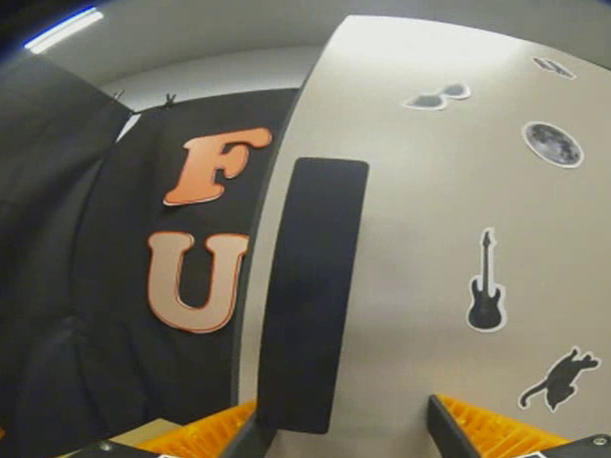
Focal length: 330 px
Query: How far would I have to move to get from the spot at [300, 370] to the spot at [560, 352] in a straight line?
A) 18.9 in
B) 13.0 in
C) 6.2 in
D) 9.0 in
Result: C) 6.2 in
Query: Quick one: depth of the spot at [506, 91]?
A) 1.9 in
B) 5.0 in
C) 8.1 in
D) 3.1 in
Result: C) 8.1 in
Query: Work out how far the spot at [544, 170] is from the spot at [447, 395].
A) 7.2 in
B) 15.8 in
Result: A) 7.2 in
Query: please estimate depth for the spot at [544, 170]
A) 15.0 in
B) 32.9 in
C) 6.8 in
D) 3.1 in
Result: C) 6.8 in
Query: The spot at [361, 403] vs the spot at [300, 370]: is the first one nearer the camera?
A) Yes
B) No
Result: B) No
Query: Guess how far the spot at [560, 352] is from the lens.
A) 5.1 in
B) 2.7 in
Result: A) 5.1 in
